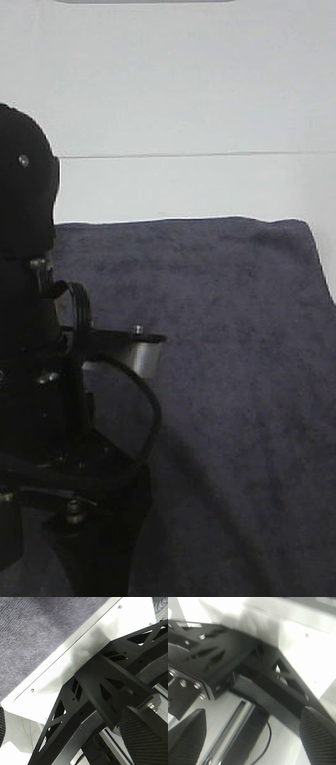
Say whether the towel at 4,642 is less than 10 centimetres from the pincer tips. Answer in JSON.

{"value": true}

